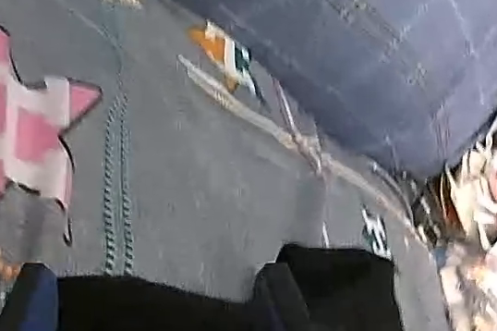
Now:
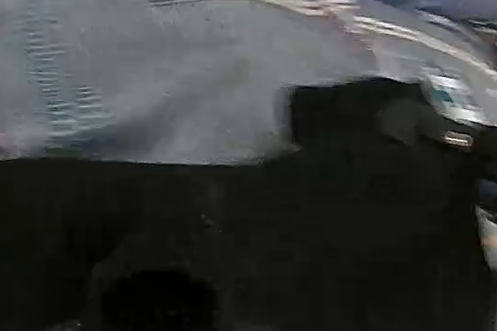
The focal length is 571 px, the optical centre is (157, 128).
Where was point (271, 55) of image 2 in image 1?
[258, 179]
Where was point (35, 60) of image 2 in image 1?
[116, 143]
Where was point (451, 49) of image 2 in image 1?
[383, 198]
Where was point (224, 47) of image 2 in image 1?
[233, 164]
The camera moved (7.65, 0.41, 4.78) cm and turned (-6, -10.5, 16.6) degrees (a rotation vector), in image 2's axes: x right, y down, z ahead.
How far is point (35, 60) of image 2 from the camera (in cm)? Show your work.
Match in image 1: (116, 143)
Lens distortion: small
Corrected for the turn = (116, 143) rotated by (6, 10.5, -16.6) degrees = (217, 80)
Disparity in x = 217 - 35 = 182 px
Pixels from centre = 217 - 157 = 60 px
Depth = (focal length · move right - pixels from centre · move ahead) / disparity = (571 · 7.65 - 60 · 4.78) / 182 = (4368.15 - 286.8) / 182 = 4081.35 / 182 = 22.4 cm
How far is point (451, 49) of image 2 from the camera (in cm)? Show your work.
Match in image 1: (383, 198)
Lens distortion: too large to triangulate
Estimated depth ≈ 54.8 cm
